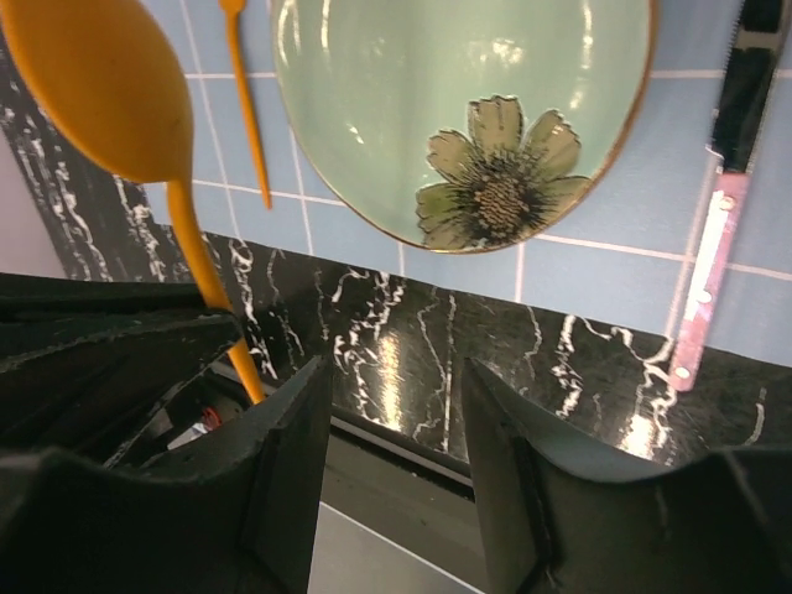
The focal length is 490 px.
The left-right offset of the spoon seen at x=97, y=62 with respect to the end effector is 51 mm to the left.
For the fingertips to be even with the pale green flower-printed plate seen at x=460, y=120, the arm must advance 155 mm.
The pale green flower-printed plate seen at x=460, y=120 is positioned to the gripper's right.
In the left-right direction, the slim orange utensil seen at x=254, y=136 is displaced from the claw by 101 mm to the left.
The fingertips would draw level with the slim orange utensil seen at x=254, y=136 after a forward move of 229 mm.
